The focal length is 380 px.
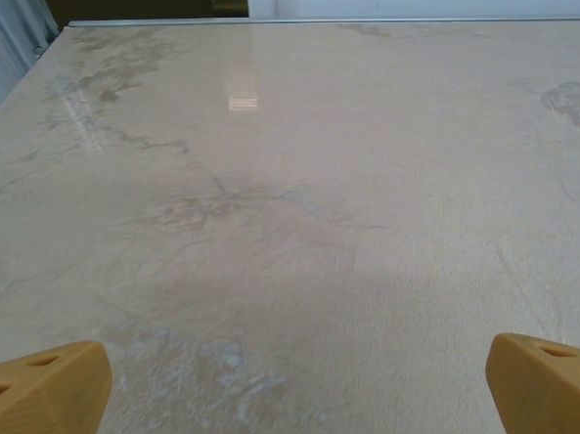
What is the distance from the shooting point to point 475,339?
0.600 ft

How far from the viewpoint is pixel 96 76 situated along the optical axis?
344 mm

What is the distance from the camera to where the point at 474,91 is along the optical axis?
1.032 ft

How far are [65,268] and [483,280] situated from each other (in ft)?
0.76

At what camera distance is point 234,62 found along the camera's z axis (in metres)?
0.35

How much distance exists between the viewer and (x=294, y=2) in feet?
1.51

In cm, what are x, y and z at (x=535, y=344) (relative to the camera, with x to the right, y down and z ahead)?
(5.4, 2.8, 8.2)

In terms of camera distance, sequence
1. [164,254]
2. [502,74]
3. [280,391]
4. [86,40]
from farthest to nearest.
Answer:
1. [86,40]
2. [502,74]
3. [164,254]
4. [280,391]

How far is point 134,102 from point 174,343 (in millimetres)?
218

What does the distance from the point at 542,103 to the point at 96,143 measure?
0.35 metres

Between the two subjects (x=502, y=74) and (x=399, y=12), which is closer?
(x=502, y=74)

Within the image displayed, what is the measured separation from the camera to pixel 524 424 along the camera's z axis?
0.08m

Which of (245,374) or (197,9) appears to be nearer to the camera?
(245,374)

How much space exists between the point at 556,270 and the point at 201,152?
23.2cm

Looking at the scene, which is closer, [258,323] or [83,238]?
[258,323]

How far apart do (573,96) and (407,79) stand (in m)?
0.13

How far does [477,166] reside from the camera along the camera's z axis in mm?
258

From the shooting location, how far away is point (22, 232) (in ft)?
0.76

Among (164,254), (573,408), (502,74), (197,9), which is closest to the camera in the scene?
(573,408)

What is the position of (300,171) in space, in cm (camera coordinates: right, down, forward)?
(0.7, -3.1, 25.9)

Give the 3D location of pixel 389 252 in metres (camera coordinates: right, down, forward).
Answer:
(0.057, 0.020, 0.216)

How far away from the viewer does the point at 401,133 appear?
0.927ft

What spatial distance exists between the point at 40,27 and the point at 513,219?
1.640 feet
